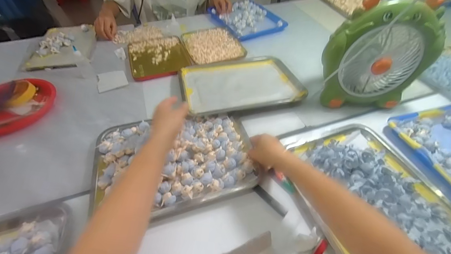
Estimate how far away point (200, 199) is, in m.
0.47
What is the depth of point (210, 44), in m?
0.85
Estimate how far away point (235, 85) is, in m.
0.67
